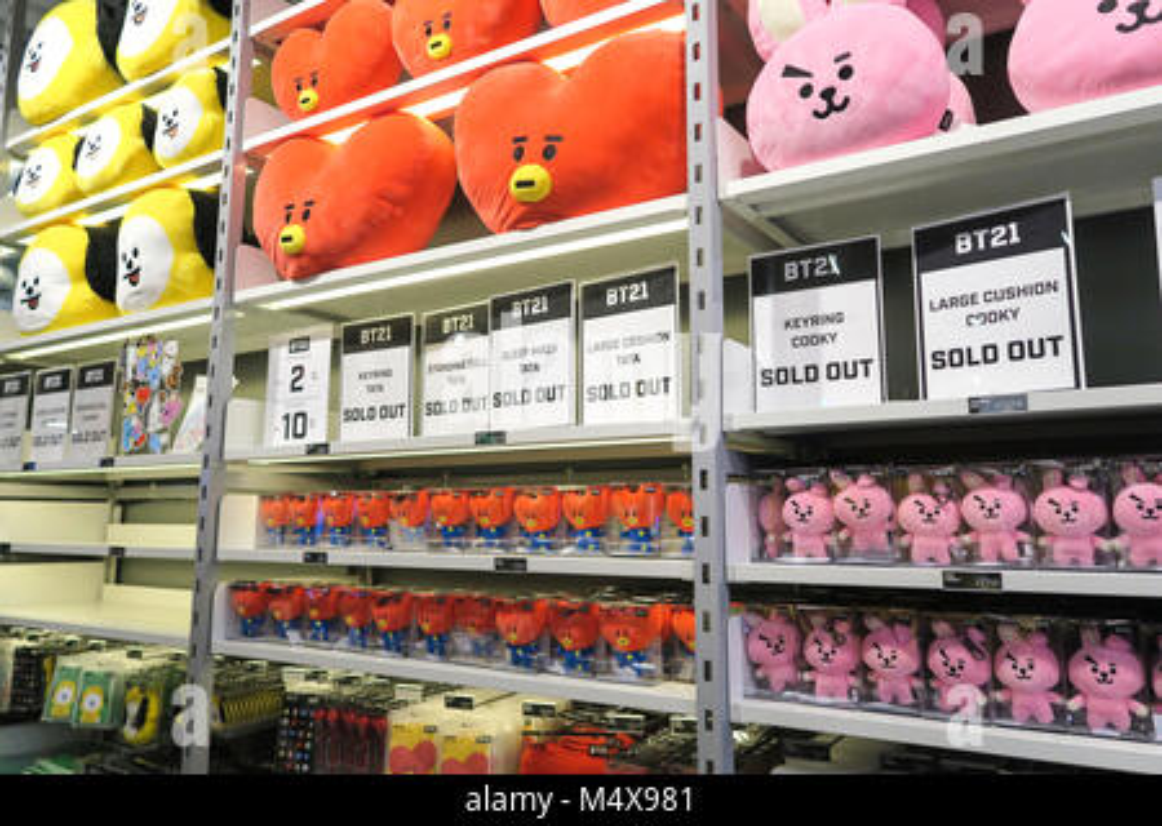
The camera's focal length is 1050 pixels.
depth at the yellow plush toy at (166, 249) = 8.5 feet
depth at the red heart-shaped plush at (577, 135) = 6.1 feet
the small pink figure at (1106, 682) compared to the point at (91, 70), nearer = the small pink figure at (1106, 682)
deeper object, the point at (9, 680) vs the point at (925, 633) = the point at (9, 680)
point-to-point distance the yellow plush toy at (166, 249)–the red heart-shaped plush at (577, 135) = 4.1 feet
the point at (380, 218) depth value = 7.0 feet
